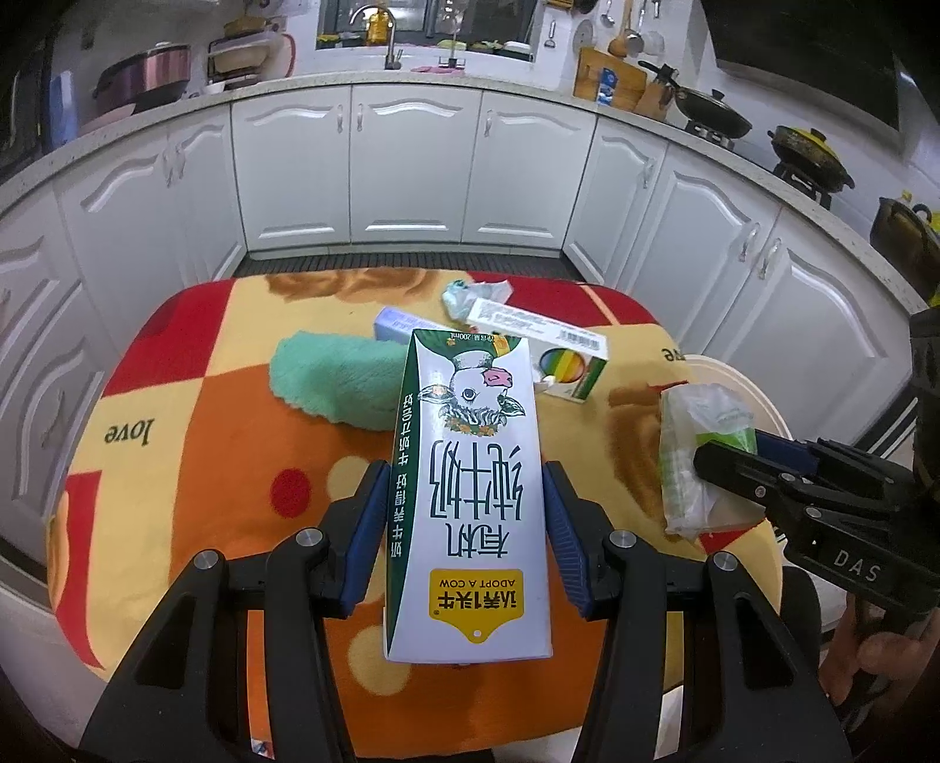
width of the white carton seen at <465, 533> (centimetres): 4.7
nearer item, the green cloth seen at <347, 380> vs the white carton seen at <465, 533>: white carton
